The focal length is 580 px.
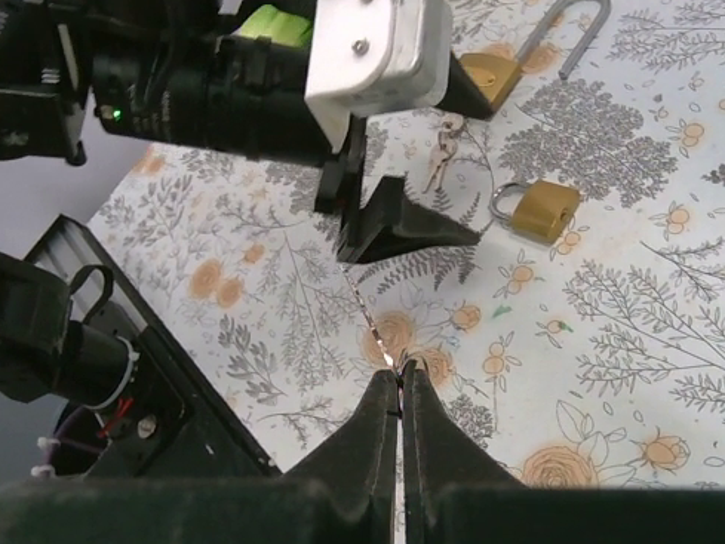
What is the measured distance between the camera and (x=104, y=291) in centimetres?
59.8

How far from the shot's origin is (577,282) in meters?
0.33

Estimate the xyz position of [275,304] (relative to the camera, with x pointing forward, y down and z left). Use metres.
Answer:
(0.466, 0.026, 0.068)

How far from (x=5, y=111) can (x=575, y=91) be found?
0.34m

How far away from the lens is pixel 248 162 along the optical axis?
584mm

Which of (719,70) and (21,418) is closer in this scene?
(719,70)

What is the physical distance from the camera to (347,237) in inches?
11.88

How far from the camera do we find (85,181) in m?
0.74

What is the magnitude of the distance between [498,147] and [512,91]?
0.05 meters

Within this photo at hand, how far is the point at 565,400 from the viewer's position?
304mm

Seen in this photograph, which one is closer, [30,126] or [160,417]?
[30,126]

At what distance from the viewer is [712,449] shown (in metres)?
0.25

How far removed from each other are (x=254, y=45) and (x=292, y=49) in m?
0.02

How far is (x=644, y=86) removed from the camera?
372 mm

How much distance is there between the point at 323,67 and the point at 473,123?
0.25m

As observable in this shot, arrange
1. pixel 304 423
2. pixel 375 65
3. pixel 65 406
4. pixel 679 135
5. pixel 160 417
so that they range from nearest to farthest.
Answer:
pixel 375 65, pixel 679 135, pixel 304 423, pixel 160 417, pixel 65 406

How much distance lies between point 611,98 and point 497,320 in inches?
6.71

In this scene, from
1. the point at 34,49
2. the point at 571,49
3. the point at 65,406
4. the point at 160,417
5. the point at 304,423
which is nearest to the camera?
the point at 34,49

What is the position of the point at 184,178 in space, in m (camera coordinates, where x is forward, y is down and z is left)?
(0.635, -0.097, 0.186)

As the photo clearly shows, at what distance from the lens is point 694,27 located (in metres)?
0.37

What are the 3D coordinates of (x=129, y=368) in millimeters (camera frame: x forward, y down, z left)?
(503, 82, 196)

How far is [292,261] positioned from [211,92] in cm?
22.4

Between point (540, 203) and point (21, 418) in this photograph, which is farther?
point (21, 418)
